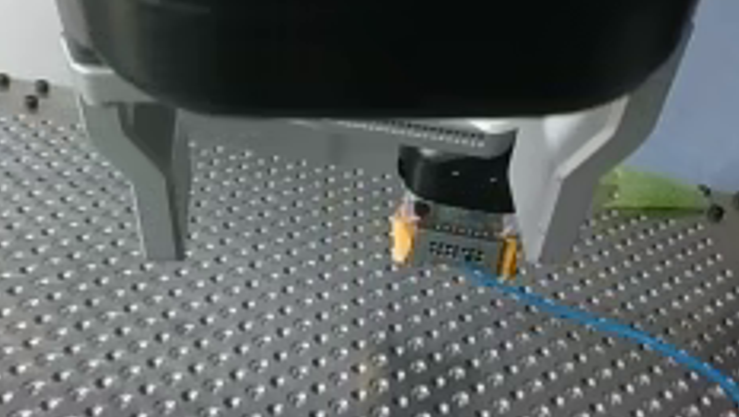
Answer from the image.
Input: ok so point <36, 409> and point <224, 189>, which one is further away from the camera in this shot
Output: Point <224, 189>.
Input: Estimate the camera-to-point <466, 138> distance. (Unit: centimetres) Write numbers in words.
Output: Thirty-eight centimetres.
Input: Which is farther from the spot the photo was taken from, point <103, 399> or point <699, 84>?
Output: Point <699, 84>.
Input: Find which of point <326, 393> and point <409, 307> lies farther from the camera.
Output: Point <409, 307>.
